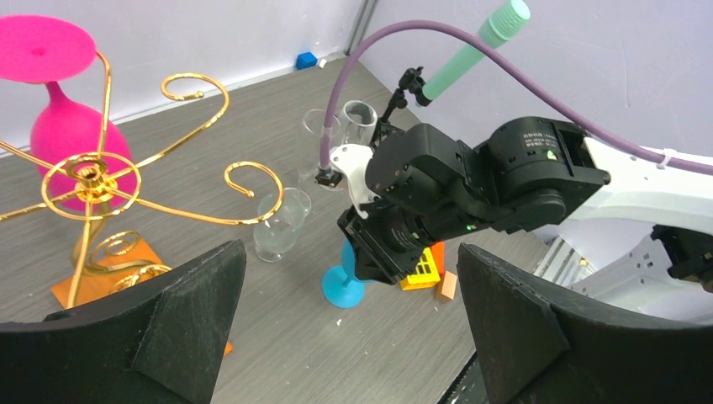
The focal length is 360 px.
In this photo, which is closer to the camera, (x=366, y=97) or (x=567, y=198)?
(x=567, y=198)

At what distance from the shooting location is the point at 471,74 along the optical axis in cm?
82.1

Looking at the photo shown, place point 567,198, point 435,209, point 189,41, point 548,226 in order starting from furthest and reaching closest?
point 548,226, point 189,41, point 435,209, point 567,198

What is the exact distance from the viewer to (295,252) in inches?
24.40

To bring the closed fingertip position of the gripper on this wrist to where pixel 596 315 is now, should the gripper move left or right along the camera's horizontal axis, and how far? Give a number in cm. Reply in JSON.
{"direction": "right", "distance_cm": 5.2}

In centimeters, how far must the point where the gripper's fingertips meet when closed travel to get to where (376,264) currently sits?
27.5

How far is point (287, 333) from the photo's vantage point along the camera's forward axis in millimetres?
542

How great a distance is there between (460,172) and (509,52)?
59.5 cm

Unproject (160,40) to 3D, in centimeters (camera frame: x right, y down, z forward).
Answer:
(-33.2, -27.3, 60.8)

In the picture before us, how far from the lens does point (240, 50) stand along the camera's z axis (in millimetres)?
753

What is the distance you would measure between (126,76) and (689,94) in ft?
3.083

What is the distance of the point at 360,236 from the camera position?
0.387 metres

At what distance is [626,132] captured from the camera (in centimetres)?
66.8

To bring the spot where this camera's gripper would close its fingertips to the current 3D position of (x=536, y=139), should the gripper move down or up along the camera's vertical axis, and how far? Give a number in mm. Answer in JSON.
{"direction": "up", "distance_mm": 67}

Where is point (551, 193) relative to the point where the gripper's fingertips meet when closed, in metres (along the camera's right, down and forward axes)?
(0.147, -0.025, 0.117)

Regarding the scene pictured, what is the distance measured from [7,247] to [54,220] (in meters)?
0.059

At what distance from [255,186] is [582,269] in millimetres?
745

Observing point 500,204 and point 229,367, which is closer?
point 500,204

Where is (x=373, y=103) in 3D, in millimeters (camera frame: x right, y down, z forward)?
(43, -249, 910)

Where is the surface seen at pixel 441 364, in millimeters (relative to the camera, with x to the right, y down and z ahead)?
(139, 267, 596)

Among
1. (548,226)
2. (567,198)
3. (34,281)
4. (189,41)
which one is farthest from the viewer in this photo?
(548,226)

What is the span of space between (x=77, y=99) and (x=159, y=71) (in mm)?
137

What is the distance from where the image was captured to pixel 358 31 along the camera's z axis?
37.91 inches

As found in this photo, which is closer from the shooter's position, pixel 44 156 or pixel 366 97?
pixel 44 156

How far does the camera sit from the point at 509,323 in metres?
0.099

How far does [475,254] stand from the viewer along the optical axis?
0.127m

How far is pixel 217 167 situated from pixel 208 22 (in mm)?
262
